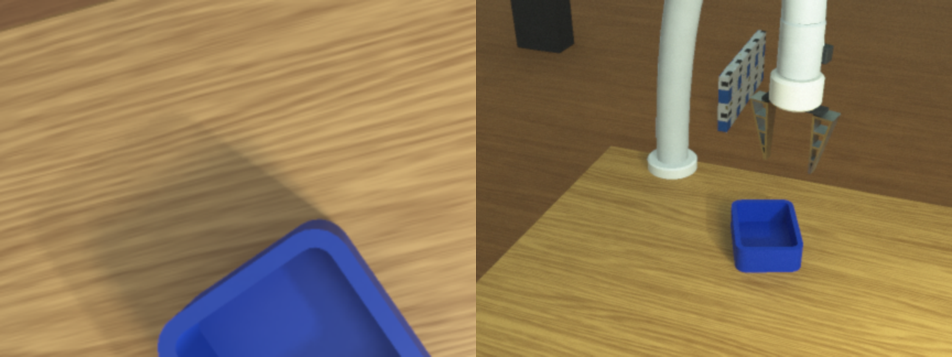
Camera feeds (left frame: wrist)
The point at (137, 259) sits 0.281 meters from the camera.
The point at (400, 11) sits 0.251 meters from the camera.
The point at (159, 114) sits 0.277 meters from the camera.
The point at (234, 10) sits 0.268 meters from the camera.
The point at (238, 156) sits 0.270 meters from the camera.
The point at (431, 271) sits 0.252 meters from the camera.
